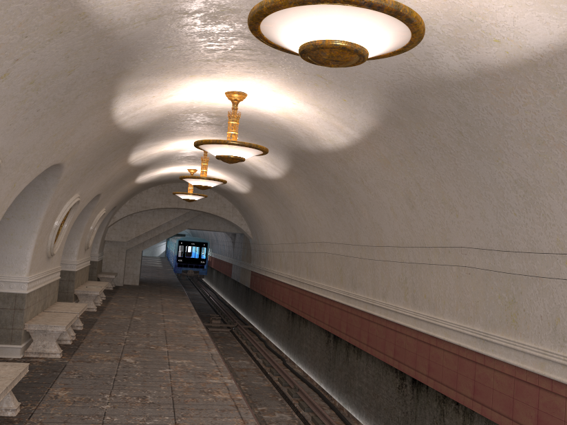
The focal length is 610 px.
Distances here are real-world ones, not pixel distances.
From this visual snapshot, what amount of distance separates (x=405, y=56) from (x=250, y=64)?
6.72 feet

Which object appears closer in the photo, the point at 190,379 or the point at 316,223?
the point at 190,379

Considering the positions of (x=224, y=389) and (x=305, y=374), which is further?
(x=305, y=374)

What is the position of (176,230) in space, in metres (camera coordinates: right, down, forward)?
(-4.31, 0.73, 24.62)

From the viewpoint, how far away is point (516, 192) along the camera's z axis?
5.82 m

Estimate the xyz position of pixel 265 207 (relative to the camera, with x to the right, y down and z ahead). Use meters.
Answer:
(-0.53, -0.15, 17.63)

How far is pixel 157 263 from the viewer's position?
45.6 m

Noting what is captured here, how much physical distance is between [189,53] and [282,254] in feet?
39.3

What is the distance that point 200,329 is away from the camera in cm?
1376

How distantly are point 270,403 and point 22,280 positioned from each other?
5.48 m

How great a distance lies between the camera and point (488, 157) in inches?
233

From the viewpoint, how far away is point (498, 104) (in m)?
5.19

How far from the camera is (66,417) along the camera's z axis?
653 centimetres

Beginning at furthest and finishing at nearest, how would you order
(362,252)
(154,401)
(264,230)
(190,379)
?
(264,230)
(362,252)
(190,379)
(154,401)

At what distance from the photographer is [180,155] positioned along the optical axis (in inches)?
569

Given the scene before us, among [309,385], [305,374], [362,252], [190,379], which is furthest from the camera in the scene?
[305,374]

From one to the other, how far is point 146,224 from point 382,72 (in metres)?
18.0

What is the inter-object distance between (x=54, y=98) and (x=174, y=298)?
15259mm

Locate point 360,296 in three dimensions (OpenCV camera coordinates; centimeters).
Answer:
(139, 152, 1108)

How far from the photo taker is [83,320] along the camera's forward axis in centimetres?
1369

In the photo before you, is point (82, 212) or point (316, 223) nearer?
point (316, 223)

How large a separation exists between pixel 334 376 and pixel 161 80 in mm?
7738

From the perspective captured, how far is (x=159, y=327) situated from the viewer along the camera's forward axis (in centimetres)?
1358
